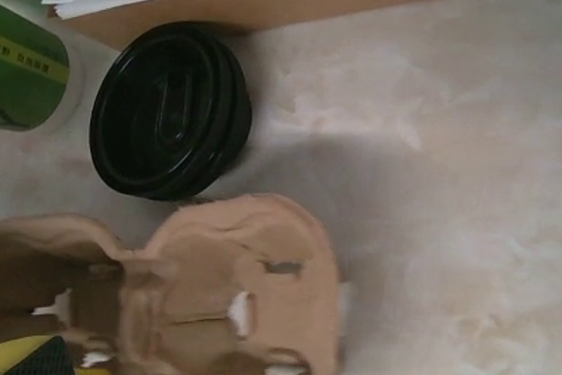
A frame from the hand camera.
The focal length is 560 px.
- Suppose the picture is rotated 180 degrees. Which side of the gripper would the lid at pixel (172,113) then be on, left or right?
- right
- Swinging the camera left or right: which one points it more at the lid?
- left
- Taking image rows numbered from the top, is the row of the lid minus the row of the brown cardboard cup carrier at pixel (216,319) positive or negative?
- negative
